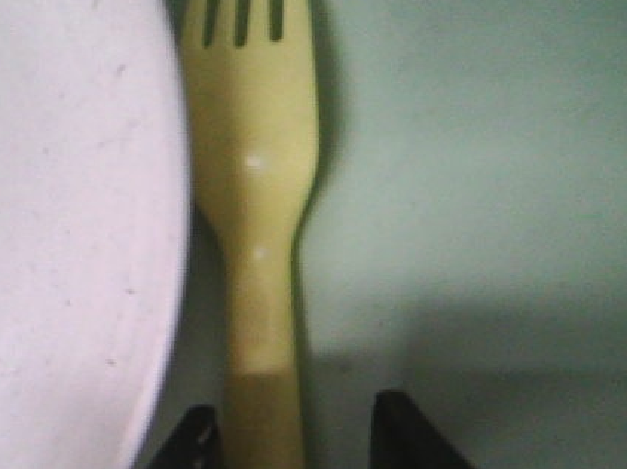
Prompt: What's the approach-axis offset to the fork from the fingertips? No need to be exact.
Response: 3 cm

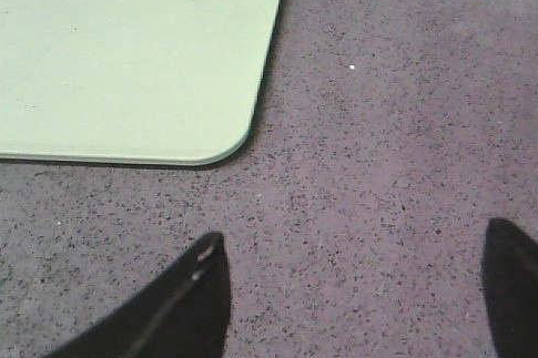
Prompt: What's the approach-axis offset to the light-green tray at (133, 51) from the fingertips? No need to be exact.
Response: 35 cm

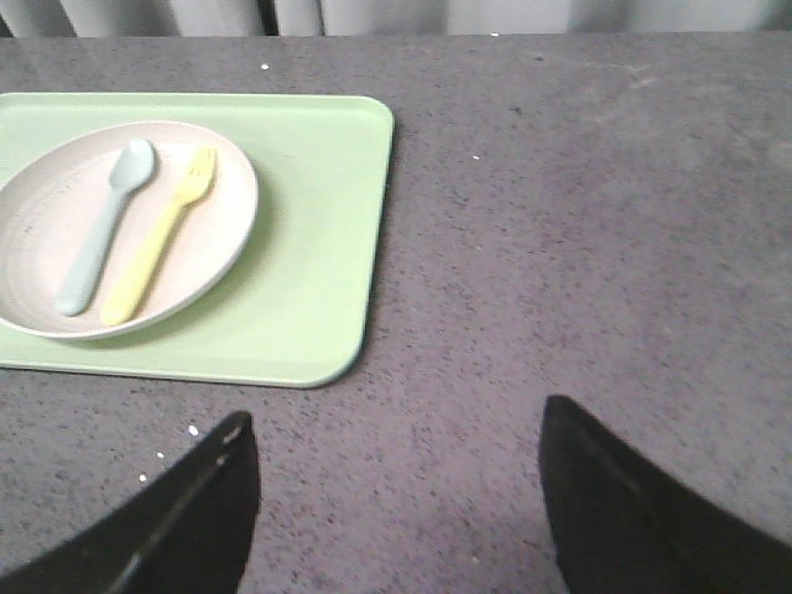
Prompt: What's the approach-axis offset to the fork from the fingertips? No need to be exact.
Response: 28 cm

